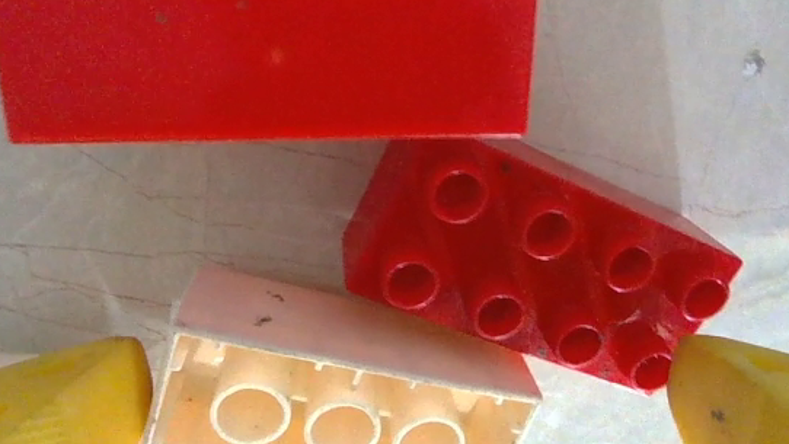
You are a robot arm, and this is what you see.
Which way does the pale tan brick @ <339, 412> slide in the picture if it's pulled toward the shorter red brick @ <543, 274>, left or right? Right.
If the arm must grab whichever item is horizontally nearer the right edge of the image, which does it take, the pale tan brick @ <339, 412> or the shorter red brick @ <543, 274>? The shorter red brick.
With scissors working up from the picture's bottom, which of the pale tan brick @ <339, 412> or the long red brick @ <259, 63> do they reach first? The pale tan brick.
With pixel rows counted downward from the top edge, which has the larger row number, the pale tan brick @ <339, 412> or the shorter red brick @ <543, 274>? The pale tan brick.
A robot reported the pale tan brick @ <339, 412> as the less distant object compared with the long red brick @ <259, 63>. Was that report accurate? No.
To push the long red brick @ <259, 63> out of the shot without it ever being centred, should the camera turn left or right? Right.
